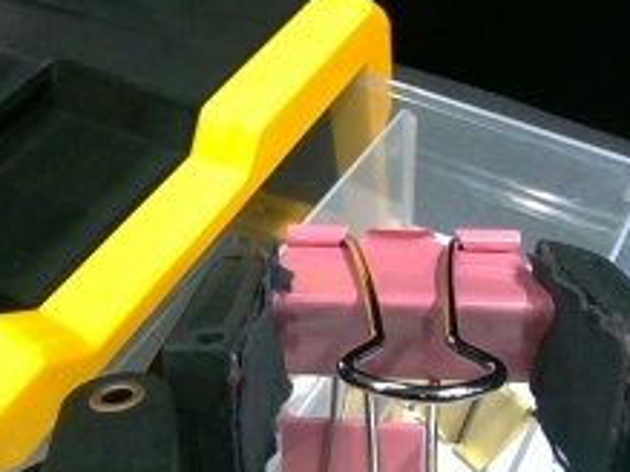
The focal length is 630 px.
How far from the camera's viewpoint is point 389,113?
0.614ft

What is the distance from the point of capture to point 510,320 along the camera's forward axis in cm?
9.0

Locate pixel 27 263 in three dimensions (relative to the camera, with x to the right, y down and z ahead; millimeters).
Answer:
(-60, 6, 133)

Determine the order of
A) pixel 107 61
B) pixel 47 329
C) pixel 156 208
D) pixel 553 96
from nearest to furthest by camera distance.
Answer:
pixel 47 329 < pixel 156 208 < pixel 107 61 < pixel 553 96

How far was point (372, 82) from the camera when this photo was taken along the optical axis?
182 mm

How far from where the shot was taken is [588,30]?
1.11m

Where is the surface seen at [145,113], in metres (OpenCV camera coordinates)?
(-0.041, -0.030, 0.157)

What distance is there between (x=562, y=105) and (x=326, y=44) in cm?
123.0

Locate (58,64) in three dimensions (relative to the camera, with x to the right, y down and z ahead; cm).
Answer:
(-6.7, -4.5, 17.0)

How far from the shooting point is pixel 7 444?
0.11 metres

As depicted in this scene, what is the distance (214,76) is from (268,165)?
1.06 inches

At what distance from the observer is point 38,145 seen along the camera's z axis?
159mm

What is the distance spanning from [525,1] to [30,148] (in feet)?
3.78

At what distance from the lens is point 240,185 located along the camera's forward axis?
0.15 m

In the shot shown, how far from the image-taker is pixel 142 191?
144 mm

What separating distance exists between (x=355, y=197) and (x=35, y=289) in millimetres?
85

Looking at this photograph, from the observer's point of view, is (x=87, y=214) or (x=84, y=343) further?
(x=87, y=214)

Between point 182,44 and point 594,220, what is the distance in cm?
12.1

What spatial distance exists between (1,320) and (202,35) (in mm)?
92

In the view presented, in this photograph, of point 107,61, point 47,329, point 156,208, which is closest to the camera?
point 47,329

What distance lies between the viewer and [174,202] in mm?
141

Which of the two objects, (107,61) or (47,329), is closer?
(47,329)

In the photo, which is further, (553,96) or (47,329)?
(553,96)
